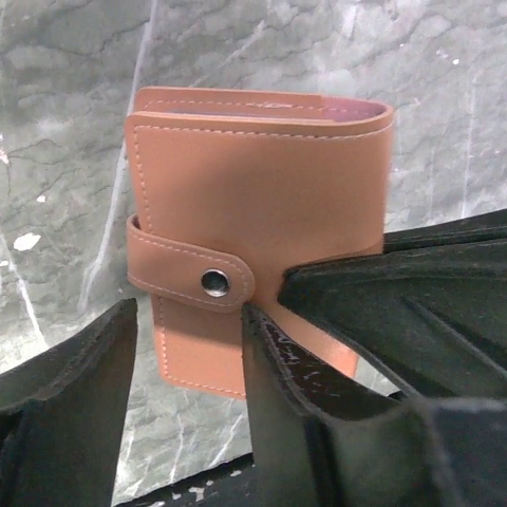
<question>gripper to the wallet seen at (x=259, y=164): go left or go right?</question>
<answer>right</answer>
